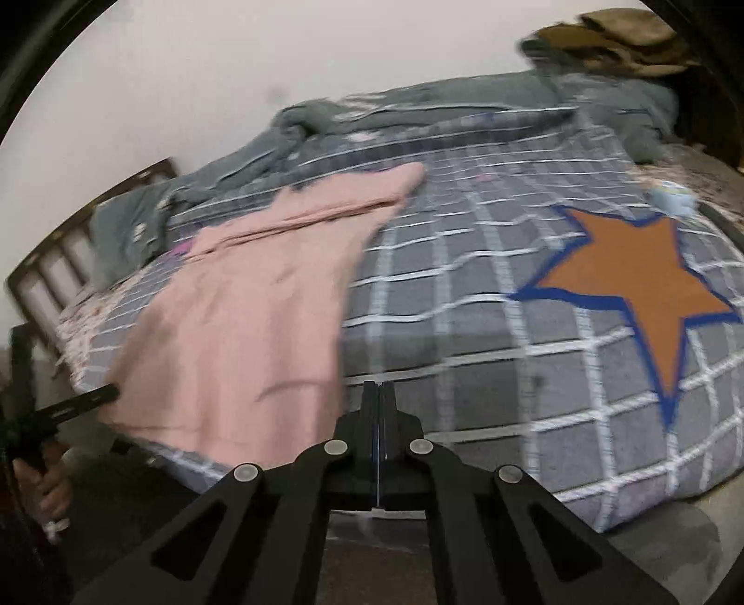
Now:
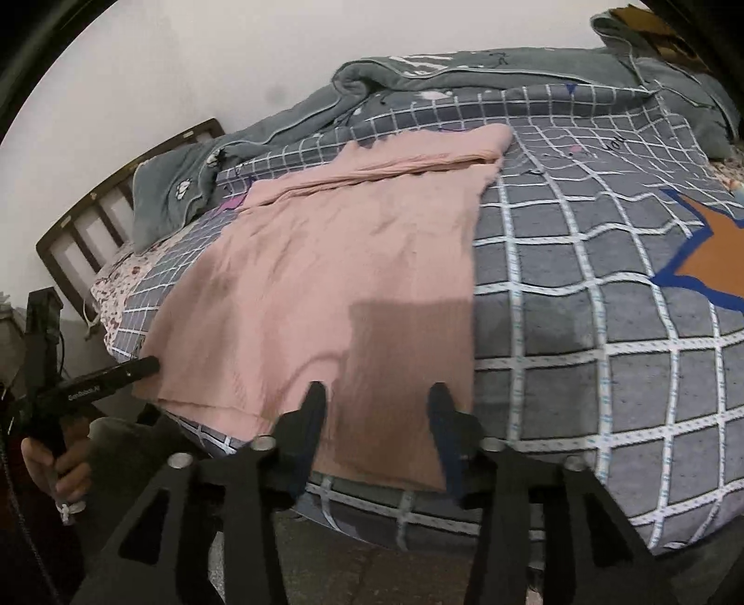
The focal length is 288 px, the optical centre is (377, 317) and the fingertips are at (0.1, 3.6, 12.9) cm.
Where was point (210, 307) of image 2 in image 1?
[160, 348]
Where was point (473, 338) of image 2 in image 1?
[342, 361]
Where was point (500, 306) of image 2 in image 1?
[360, 335]
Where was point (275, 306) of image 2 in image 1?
[206, 346]
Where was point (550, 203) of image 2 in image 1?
[428, 240]
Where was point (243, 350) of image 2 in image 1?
[183, 382]
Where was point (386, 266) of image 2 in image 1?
[281, 310]
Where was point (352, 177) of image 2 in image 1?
[278, 226]
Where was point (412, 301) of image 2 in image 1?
[296, 337]
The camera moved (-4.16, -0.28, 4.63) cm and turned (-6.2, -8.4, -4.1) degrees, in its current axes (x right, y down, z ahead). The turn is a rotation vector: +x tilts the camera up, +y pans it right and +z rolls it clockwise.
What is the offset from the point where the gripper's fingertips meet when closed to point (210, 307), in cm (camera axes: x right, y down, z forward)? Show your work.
Same point in image 1: (160, 348)
Lens distortion: too large to triangulate
Depth: about 22.4 cm
Right of the camera: about -14.8 cm
Down from the camera: about -0.8 cm
From the fingertips = (right, down, depth) - fingertips = (-14.8, -0.8, 22.4) - (0.1, 3.6, 12.9) = (-14.9, -4.4, 9.5) cm
Would the fingertips close on that exact spot? no
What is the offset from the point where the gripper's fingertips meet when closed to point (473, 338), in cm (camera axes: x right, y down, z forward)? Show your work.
Same point in image 1: (342, 361)
Lens distortion: small
Without the rotation = (342, 361) rotated by (6.2, 8.4, 4.1) degrees = (383, 328)
Shift in x = 383 - 473 = -90 px
Pixels from centre = 383 - 377 = 6 px
Depth = (focal length * move right - pixels from centre * move ahead) / shift = (288 * (-4.16) - 6 * 4.63) / (-90) = (-1198.08 - 27.78) / (-90) = -1225.86 / (-90) = 13.6 cm
Right of the camera: about 4.7 cm
Down from the camera: about 1.1 cm
From the fingertips = (right, down, depth) - fingertips = (4.7, 1.1, 13.6) - (0.1, 3.6, 12.9) = (4.6, -2.5, 0.7) cm
Would the fingertips close on that exact spot? no
